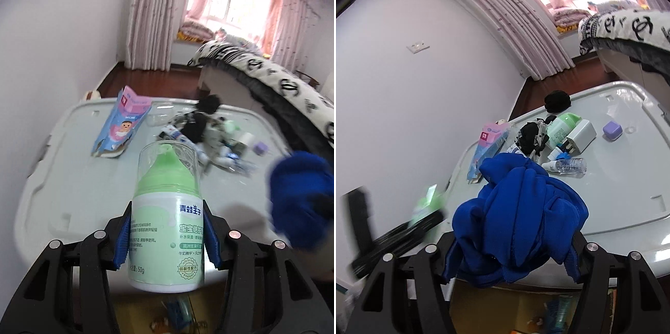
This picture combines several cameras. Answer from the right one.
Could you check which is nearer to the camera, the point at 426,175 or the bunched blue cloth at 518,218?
the bunched blue cloth at 518,218
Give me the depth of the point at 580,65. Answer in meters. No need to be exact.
1.52 m
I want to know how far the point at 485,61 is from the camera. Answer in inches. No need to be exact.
49 in
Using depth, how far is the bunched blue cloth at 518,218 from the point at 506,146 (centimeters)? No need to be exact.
37 cm
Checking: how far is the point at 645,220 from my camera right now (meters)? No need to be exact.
0.12 m
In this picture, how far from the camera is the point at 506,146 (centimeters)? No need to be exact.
45 cm
